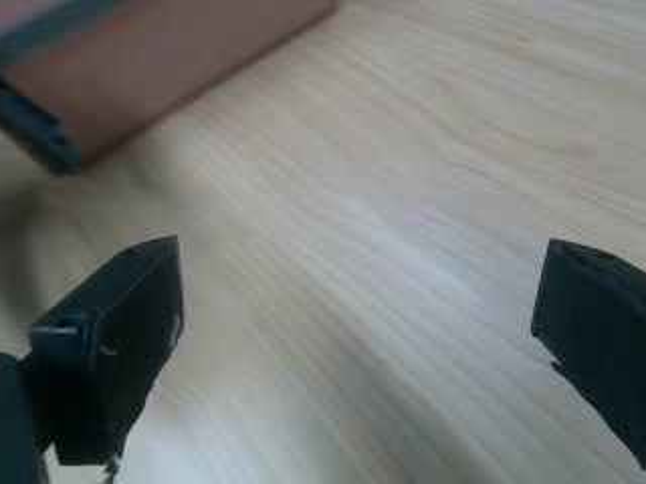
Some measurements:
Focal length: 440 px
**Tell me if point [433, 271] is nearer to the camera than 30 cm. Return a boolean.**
True

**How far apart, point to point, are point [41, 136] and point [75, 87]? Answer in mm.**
Approx. 89 mm

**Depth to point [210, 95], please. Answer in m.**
Approx. 0.292 m

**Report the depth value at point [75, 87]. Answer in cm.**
Approx. 24.1 cm

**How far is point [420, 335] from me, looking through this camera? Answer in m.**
Approx. 0.173 m

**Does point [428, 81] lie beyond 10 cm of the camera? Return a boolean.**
True

